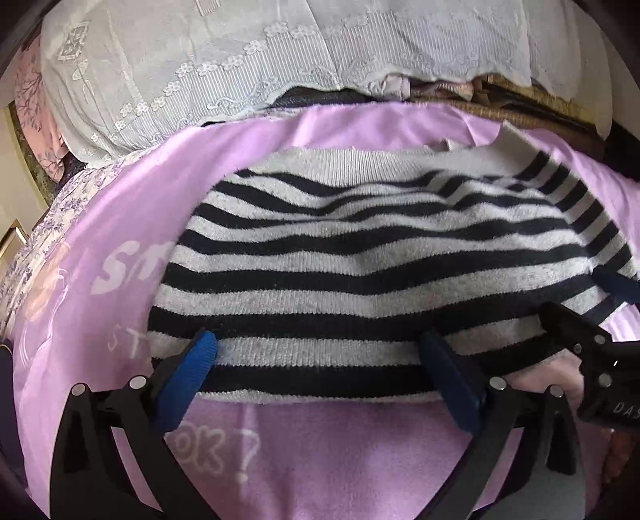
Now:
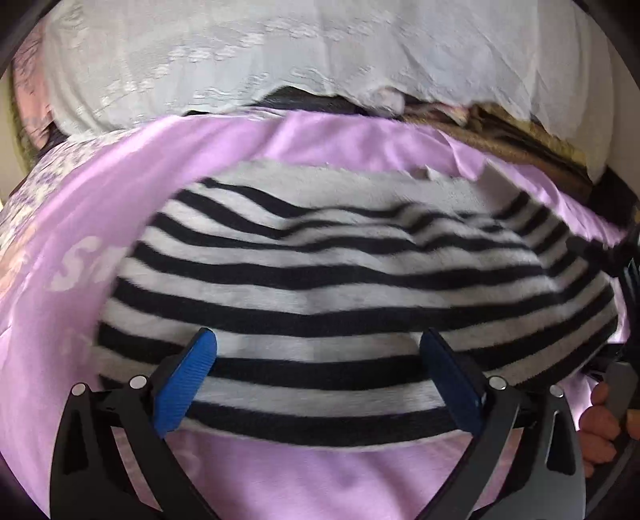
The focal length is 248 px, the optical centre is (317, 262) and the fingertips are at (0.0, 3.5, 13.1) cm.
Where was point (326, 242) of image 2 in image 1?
[366, 212]
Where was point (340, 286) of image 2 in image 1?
[386, 245]
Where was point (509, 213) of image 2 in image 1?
[530, 175]
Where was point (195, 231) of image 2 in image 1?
[239, 217]
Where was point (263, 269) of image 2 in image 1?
[311, 238]
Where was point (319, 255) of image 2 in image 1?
[362, 222]
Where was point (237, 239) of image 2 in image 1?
[280, 219]
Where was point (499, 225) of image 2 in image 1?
[523, 184]
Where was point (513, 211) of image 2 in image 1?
[533, 172]
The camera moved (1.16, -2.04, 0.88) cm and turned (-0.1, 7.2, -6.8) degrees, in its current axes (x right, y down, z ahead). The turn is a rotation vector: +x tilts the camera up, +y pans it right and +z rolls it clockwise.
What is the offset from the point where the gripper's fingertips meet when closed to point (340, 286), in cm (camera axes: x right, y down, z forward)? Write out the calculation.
Same point in image 1: (386, 245)
Lens distortion: small
Without the rotation = (386, 245) rotated by (0.1, -7.2, 6.8) degrees = (355, 251)
Disparity in y = 251 - 286 = -35 px
Pixels from centre = 251 - 262 = -11 px
Depth = (focal length * move down - pixels from centre * move ahead) / disparity = (248 * (-2.04) - (-11) * 0.88) / (-35) = (-505.92 - (-9.68)) / (-35) = -496.24 / (-35) = 14.2 cm
Right of the camera = (x - centre x) * depth / focal length = (340 - 317) * 14.2 / 248 = 1.3 cm
Down from the camera = (y - centre y) * depth / focal length = (286 - 262) * 14.2 / 248 = 1.4 cm
Offset = (right, down, depth) - fingertips = (1.3, 1.4, 14.2) - (0.0, 3.5, 13.1) = (1.3, -2.1, 1.1) cm
Between the fingers? no
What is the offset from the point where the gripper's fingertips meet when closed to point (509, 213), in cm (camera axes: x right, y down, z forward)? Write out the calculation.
Same point in image 1: (530, 175)
Lens distortion: too large to triangulate
Depth ≈ 20.7 cm
Right of the camera ≈ 21.0 cm
Down from the camera ≈ -5.4 cm
Offset = (right, down, depth) - fingertips = (21.0, -5.4, 20.7) - (0.0, 3.5, 13.1) = (21.0, -8.9, 7.6) cm
Between the fingers? no
